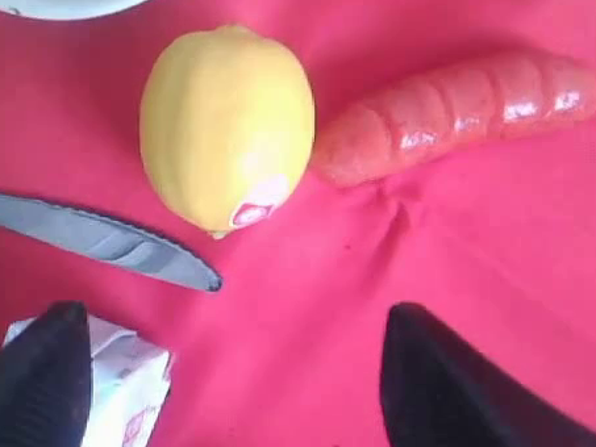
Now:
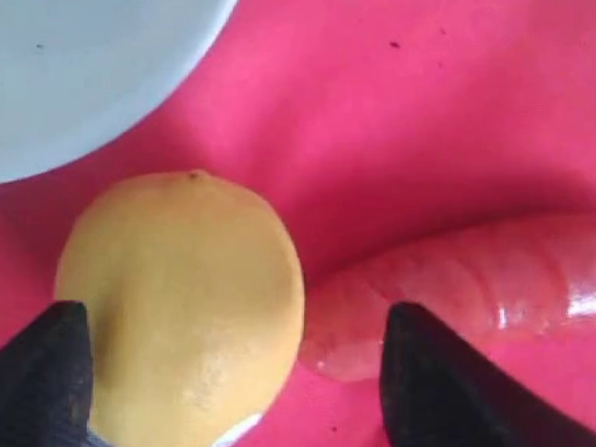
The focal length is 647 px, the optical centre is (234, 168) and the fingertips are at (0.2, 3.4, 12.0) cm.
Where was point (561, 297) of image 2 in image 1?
[500, 106]
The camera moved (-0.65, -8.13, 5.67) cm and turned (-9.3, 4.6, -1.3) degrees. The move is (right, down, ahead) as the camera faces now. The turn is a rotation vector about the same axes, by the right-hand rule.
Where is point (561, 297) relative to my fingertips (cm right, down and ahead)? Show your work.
Same point in image 1: (500, 106)
Lens distortion: small
Without the rotation = (500, 106) rotated by (9.3, -4.6, 1.3) degrees = (450, 6)
Shift in y = 6 - 297 = -291 px
Pixels from centre = 6 - 168 = -162 px
Depth = (focal length * move down - pixels from centre * move ahead) / shift = (647 * (-8.13) - (-162) * 5.67) / (-291) = (-5260.11 - (-918.54)) / (-291) = -4341.57 / (-291) = 14.9 cm
Right of the camera = (x - centre x) * depth / focal length = (561 - 234) * 14.9 / 647 = 7.5 cm
Down from the camera = (y - centre y) * depth / focal length = (297 - 168) * 14.9 / 647 = 3.0 cm
Offset = (right, down, depth) - fingertips = (7.5, 3.0, 14.9) - (0.2, 3.4, 12.0) = (7.3, -0.4, 2.9) cm
Between the fingers? no
